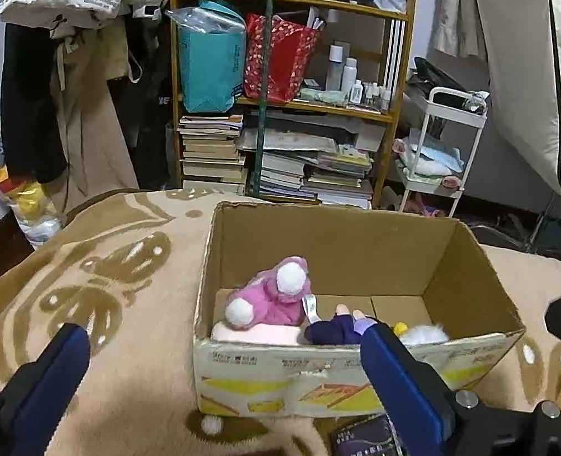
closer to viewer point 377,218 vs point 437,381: point 437,381
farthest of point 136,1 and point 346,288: point 136,1
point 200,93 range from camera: 91.3 cm
